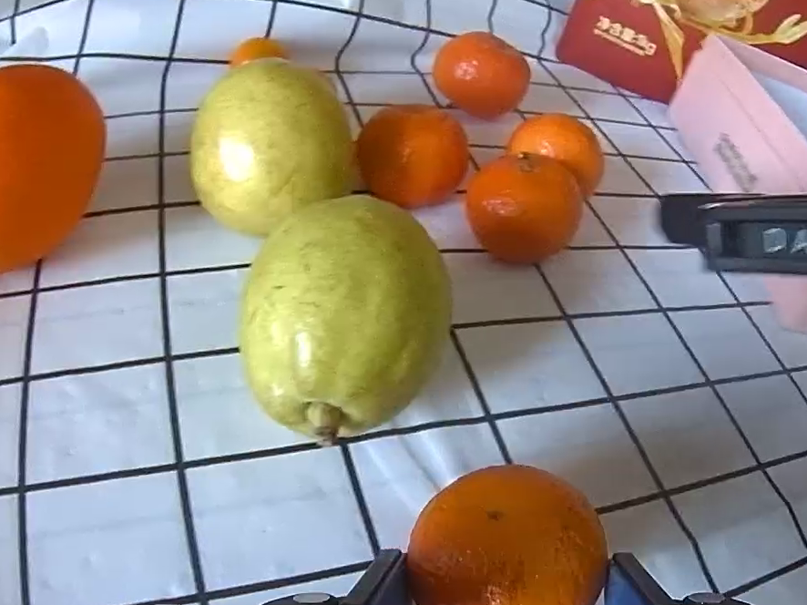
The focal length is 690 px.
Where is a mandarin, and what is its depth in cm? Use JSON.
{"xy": [506, 561], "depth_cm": 12.7}
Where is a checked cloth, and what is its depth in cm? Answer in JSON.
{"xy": [46, 459], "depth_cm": 16.0}
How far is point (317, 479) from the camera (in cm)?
18.4
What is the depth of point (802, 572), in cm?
21.3
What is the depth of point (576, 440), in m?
0.221
